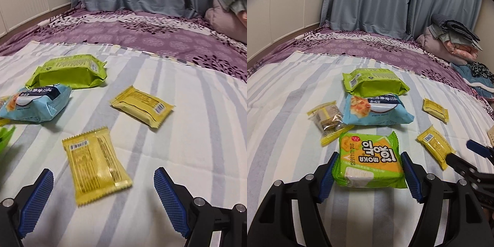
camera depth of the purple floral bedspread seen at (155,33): 683 millimeters
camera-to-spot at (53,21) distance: 899 millimeters
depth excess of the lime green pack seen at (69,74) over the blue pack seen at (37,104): 72 millimeters
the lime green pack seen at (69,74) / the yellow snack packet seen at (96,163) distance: 168 millimeters
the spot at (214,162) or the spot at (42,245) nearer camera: The spot at (42,245)
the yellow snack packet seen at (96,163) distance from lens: 148 millimeters
